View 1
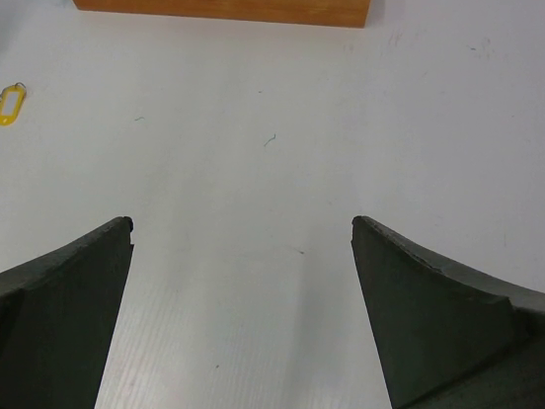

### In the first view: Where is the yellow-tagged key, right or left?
left

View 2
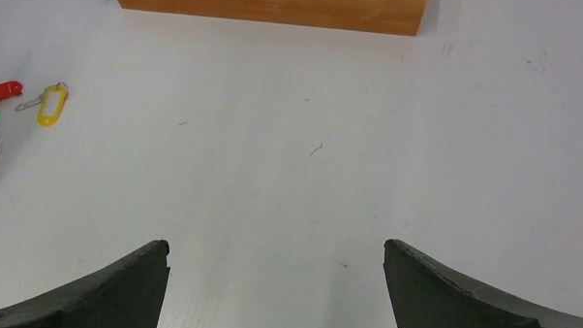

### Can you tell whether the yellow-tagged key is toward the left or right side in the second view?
left

